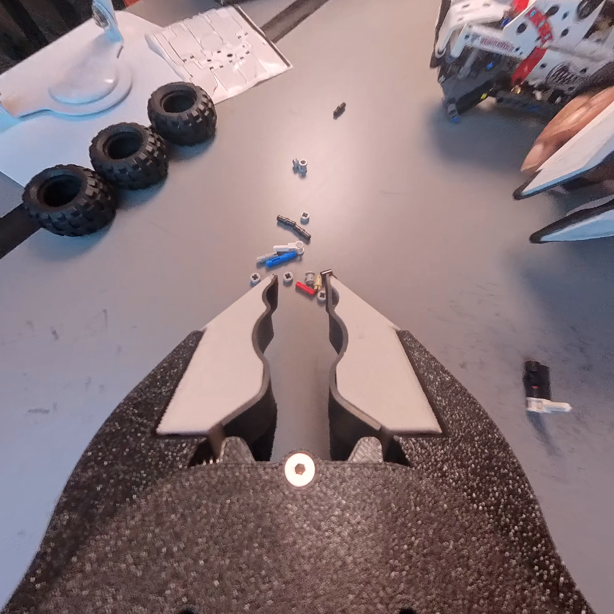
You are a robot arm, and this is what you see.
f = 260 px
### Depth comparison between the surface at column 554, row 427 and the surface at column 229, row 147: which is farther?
The surface at column 229, row 147 is more distant.

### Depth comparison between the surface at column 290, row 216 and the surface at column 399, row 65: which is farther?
The surface at column 399, row 65 is more distant.

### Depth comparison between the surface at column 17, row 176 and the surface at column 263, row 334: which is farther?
The surface at column 17, row 176 is more distant.

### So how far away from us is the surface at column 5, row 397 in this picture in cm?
Close to 16.4cm.

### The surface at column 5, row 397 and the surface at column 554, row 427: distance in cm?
Approximately 35.1cm.

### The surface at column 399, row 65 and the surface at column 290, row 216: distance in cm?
Approximately 22.6cm.

